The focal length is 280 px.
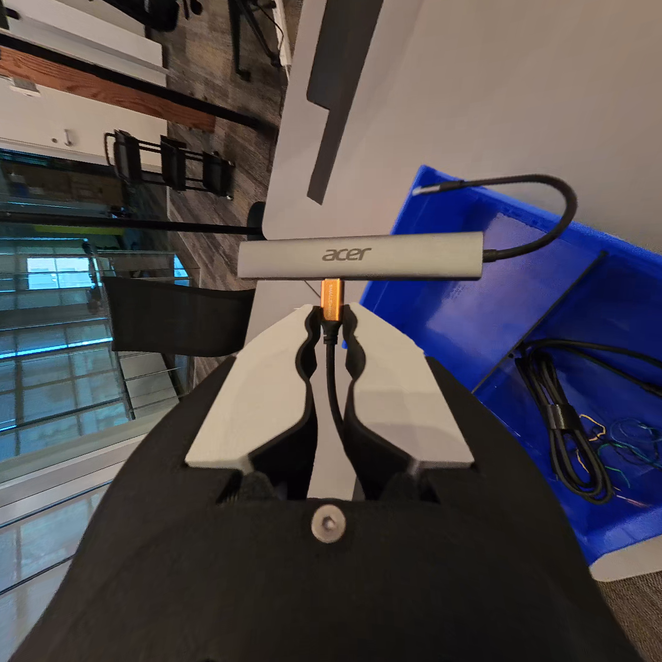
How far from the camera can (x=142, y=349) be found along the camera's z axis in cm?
112.1

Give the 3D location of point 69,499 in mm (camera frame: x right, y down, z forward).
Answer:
(-3447, 2228, 3666)

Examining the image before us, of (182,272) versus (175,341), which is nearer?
(175,341)

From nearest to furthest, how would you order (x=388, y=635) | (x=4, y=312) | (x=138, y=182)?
(x=388, y=635) < (x=138, y=182) < (x=4, y=312)

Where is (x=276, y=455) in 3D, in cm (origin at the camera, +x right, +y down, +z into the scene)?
(-1.3, 3.0, 6.7)

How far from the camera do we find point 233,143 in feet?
6.829

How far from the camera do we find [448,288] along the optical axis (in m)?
0.338

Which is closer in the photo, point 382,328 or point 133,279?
point 382,328

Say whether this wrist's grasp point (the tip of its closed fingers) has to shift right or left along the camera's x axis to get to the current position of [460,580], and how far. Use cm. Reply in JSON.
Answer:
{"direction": "right", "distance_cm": 1.9}

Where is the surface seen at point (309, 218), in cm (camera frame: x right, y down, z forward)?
(-4.0, -21.0, 51.9)

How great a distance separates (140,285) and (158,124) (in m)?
3.401

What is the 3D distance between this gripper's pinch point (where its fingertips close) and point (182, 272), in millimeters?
4022

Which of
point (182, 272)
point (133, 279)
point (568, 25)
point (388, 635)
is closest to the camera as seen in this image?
point (388, 635)

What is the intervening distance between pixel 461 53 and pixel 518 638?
0.427m

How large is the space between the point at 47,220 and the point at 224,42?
175.0cm

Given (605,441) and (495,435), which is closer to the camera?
(495,435)

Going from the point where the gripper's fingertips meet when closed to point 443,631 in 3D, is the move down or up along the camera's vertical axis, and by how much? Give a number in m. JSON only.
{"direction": "down", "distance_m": 0.052}

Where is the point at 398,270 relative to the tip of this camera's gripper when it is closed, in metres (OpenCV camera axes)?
(0.031, -0.017, -0.015)

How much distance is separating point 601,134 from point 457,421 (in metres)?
0.301

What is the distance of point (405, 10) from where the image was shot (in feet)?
1.057

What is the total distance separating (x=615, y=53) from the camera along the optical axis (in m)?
0.211

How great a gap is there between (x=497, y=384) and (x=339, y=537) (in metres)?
0.330

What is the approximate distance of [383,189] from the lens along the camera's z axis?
386 mm

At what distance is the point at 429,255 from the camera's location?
0.404 ft

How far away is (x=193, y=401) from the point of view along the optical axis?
0.254 feet

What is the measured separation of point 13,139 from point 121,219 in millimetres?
2555

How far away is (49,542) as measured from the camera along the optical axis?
3.329 meters
